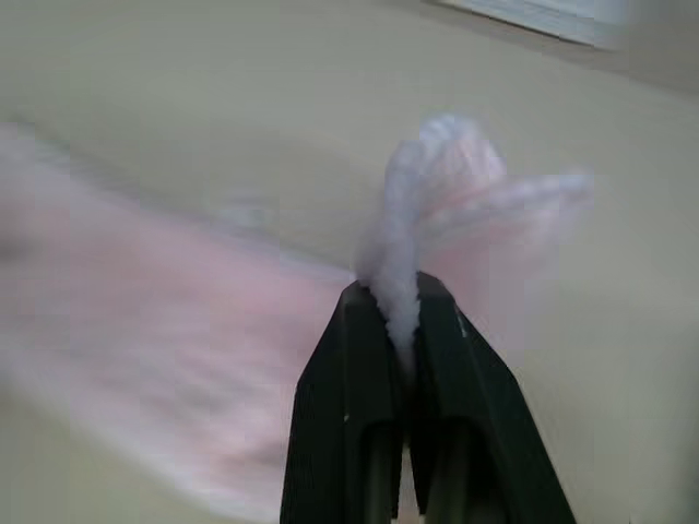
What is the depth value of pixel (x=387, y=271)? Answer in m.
0.08 meters from the camera.
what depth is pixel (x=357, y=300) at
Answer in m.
That's 0.07 meters.
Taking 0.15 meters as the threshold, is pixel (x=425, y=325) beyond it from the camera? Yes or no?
No
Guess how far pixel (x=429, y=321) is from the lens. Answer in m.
Around 0.07 meters.
